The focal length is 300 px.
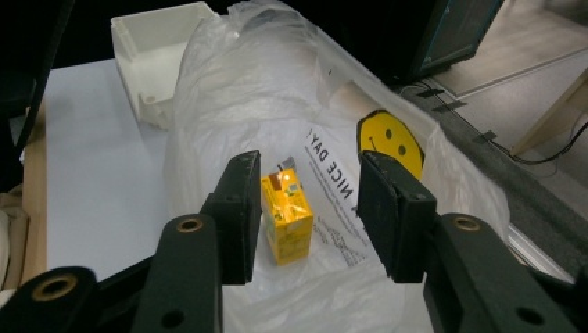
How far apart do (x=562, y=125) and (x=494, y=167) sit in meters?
0.380

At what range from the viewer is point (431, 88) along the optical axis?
180.6cm

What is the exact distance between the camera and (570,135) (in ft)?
4.997

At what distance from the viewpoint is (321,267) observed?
1.230ft

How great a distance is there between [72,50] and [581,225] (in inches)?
72.01

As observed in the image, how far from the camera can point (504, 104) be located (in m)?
1.714

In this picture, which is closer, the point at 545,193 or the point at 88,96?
the point at 88,96

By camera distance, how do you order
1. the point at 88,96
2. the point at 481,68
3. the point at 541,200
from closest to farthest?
the point at 88,96, the point at 541,200, the point at 481,68

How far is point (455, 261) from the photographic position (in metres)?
0.060

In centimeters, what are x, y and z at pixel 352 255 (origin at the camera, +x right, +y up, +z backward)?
(7.5, -11.3, -37.9)

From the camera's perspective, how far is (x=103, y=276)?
361 millimetres

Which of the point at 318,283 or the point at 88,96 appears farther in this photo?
the point at 88,96

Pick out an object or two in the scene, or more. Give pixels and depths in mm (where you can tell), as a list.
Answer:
- carton (286, 219): 296 mm
- bag (243, 89)

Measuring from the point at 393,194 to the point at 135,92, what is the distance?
58.7cm

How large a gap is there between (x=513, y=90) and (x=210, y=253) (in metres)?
2.248

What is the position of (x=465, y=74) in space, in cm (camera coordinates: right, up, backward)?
(109.2, 58.4, -190.3)

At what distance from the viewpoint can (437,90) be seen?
5.856ft

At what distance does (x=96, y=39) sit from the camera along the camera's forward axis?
0.741m
